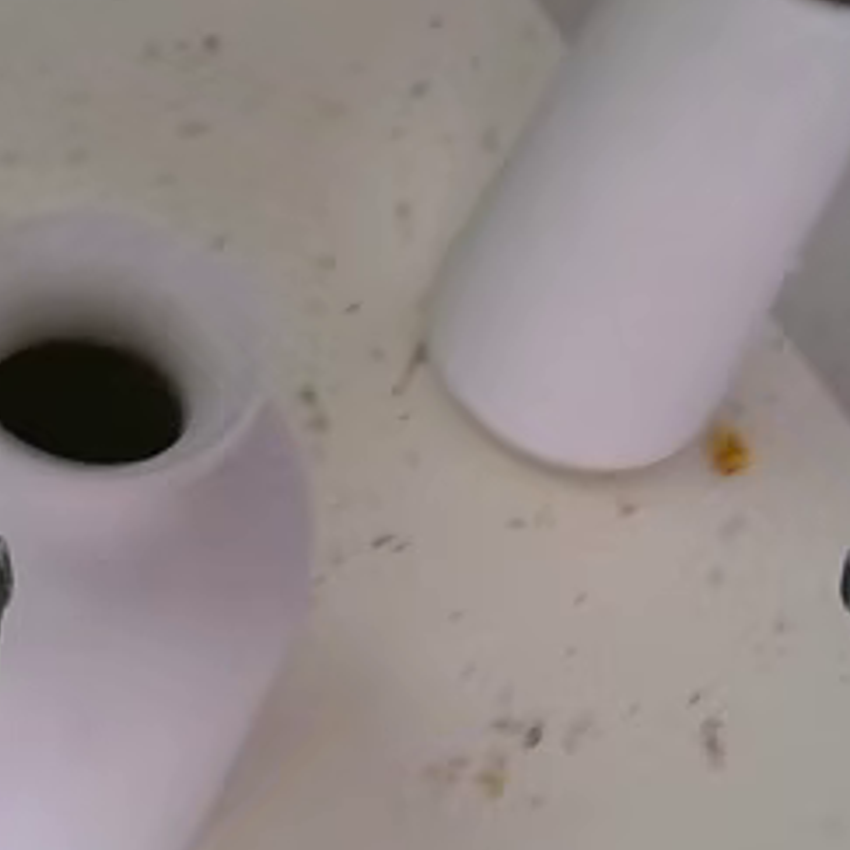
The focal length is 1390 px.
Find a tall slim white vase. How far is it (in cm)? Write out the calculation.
Position in the image: (620, 264)
Opposite edges: (546, 94), (803, 237)
Size in the image = sqrt((803 - 546)**2 + (237 - 94)**2) = 294 px
Actual size ~ 6.5 cm
Depth = focal length * actual size / size in the image = 1390 * 6.5 / 294 = 30.7 cm
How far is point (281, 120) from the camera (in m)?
0.425
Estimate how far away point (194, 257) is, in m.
0.193
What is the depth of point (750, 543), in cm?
36.9
